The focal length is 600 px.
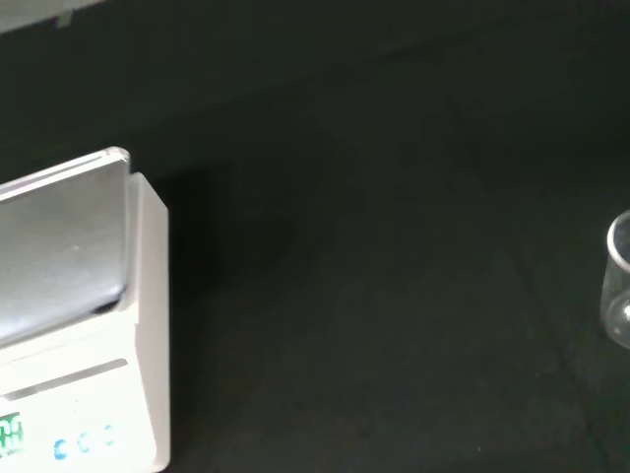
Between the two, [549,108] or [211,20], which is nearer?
[549,108]

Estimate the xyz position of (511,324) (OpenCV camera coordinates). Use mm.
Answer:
(125, 56, 390)

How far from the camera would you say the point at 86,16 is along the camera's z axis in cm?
83.0

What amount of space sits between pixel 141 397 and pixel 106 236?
0.122 metres

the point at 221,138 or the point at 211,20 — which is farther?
the point at 211,20

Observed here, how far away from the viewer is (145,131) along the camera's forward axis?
626 mm

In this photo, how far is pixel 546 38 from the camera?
1.844ft

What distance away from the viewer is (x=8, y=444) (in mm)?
381

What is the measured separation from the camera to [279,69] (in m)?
0.638

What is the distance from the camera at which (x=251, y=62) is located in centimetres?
65.8

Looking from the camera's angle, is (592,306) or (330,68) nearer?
(592,306)

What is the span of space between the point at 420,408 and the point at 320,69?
14.89 inches

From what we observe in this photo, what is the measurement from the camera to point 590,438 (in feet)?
1.101

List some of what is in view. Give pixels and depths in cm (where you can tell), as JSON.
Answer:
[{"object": "beaker", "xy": [619, 281]}, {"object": "scale", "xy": [80, 326], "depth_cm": 39.3}]

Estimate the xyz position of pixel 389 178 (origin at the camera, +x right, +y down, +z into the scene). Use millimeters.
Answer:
(59, -49, 499)

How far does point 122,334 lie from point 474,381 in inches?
8.86

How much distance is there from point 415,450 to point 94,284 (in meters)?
0.233

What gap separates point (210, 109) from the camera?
622mm
